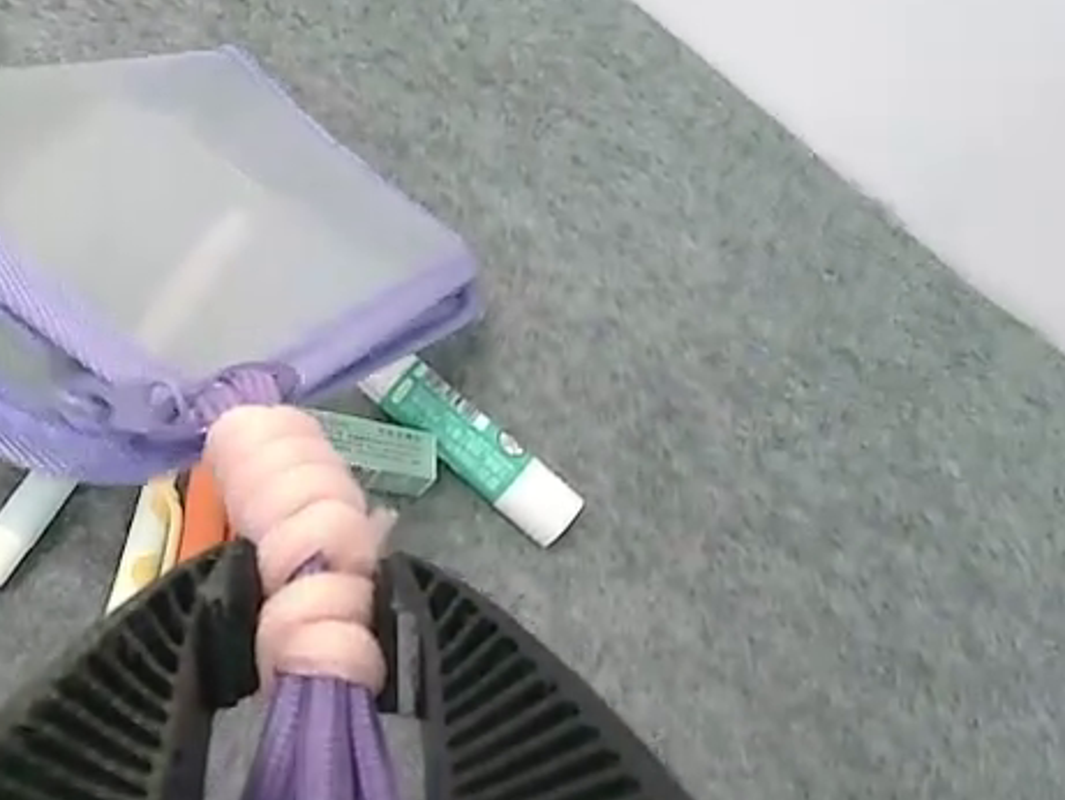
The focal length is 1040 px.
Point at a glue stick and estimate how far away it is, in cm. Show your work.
Pixel: (490, 461)
Endpoints: (453, 468), (493, 421)
Apparent span = sqrt((493 - 453)**2 + (468 - 421)**2) = 62 px
Physical span ~ 2.0 cm
Distance from the camera = focal length * physical span / apparent span = 1040 * 2.0 / 62 = 33.5 cm
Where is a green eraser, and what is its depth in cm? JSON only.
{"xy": [393, 456], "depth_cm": 31.2}
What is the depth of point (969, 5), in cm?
42.0
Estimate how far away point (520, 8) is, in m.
0.466
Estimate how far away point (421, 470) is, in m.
0.313
